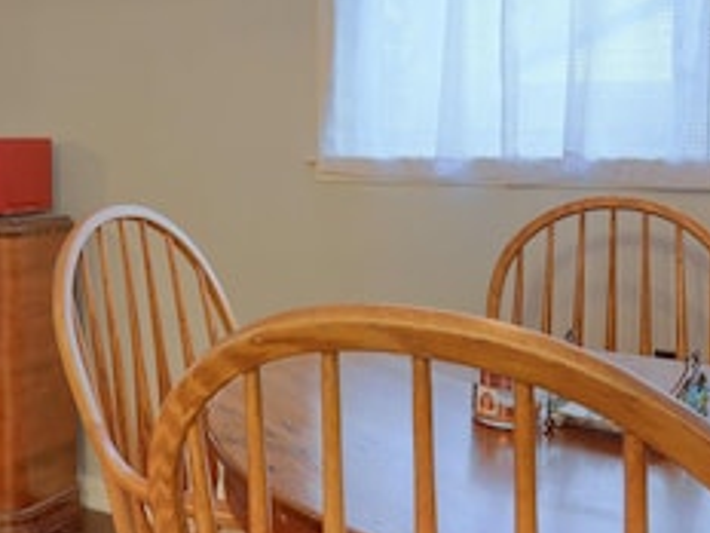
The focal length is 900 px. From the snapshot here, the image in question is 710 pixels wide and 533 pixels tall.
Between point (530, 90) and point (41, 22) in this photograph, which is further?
point (41, 22)

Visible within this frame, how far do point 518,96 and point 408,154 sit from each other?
0.33 metres

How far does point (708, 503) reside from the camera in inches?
45.7

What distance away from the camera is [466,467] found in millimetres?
1264

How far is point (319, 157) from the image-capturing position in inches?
104

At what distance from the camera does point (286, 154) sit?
270 cm

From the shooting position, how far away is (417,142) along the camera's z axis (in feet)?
8.40

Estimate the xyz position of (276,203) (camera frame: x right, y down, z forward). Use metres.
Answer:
(-0.24, -0.19, 2.73)

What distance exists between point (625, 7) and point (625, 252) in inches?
23.6

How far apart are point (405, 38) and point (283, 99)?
1.32 ft

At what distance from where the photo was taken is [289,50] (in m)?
2.65

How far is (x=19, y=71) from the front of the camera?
9.89 ft

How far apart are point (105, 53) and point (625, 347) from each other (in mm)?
1759

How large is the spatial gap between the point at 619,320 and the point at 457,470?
1.33 metres

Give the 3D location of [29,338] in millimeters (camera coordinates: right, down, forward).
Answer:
(-1009, 229, 2699)

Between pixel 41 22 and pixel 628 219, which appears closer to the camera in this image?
pixel 628 219

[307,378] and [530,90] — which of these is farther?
[530,90]

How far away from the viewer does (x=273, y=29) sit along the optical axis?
266cm

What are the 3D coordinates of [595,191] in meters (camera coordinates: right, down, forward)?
(0.57, -0.20, 2.41)

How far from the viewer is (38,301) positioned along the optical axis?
107 inches

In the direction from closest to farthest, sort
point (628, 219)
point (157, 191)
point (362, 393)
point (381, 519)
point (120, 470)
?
point (381, 519) < point (120, 470) < point (362, 393) < point (628, 219) < point (157, 191)

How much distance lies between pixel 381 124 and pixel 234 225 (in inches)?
22.1

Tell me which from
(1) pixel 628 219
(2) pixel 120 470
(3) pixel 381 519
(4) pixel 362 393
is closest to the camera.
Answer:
(3) pixel 381 519
